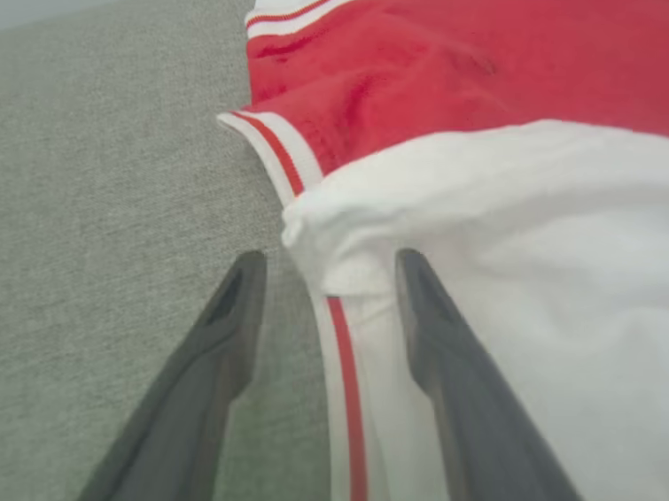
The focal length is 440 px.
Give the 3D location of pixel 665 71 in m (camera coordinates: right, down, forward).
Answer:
(0.132, -0.072, 0.160)

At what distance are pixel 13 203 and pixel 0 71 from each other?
0.116m

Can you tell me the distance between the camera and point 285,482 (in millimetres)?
106

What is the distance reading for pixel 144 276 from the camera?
5.50 inches

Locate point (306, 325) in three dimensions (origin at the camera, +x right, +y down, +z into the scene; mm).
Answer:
(-8, 21, 125)

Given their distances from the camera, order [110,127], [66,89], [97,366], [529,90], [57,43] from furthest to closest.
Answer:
[57,43]
[66,89]
[110,127]
[529,90]
[97,366]

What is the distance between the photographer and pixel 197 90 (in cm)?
18.9

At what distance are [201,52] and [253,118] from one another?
0.295ft

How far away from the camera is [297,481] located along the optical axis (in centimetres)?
10.6

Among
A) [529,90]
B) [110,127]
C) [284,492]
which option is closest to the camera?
[284,492]

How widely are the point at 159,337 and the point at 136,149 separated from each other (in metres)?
0.085

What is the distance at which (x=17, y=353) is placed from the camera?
13.1 cm

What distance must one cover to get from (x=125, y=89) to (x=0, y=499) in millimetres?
164

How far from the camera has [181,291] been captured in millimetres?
135

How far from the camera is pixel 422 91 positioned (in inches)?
5.74

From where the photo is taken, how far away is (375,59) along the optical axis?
6.27 inches

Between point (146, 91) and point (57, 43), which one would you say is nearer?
point (146, 91)

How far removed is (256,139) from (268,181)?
0.020 meters

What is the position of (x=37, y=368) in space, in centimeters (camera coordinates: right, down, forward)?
(-8.7, 3.5, 12.8)

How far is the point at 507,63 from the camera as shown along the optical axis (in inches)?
6.76

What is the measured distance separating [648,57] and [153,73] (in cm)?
21.7

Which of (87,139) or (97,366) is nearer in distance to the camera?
(97,366)
